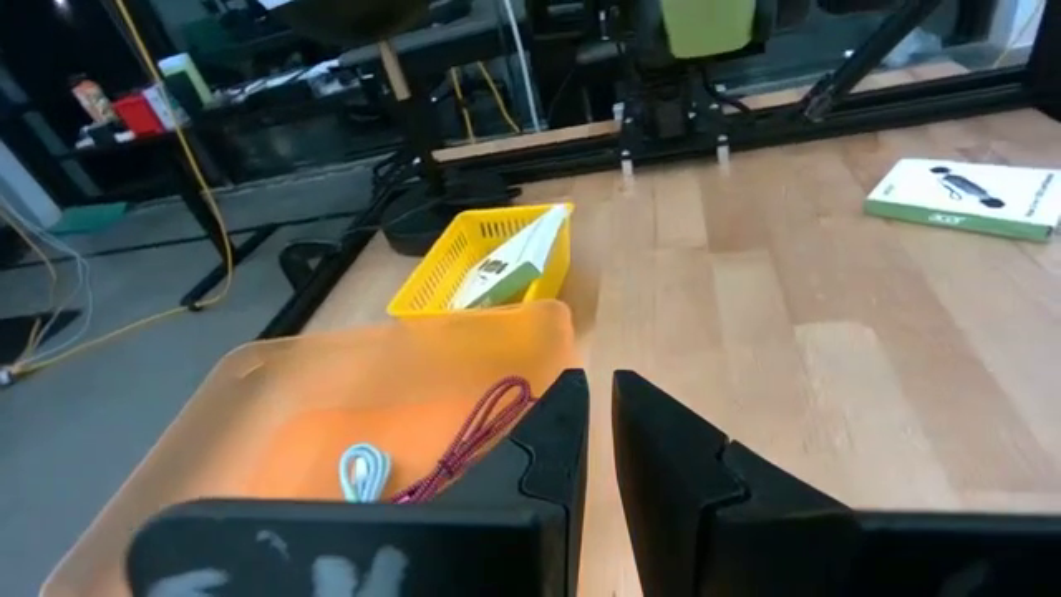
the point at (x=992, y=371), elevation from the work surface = 0 cm
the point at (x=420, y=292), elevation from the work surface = 4 cm
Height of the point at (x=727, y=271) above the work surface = 0 cm
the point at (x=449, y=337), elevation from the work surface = 4 cm
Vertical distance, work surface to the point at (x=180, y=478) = 4 cm
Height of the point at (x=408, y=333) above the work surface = 5 cm
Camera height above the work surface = 26 cm
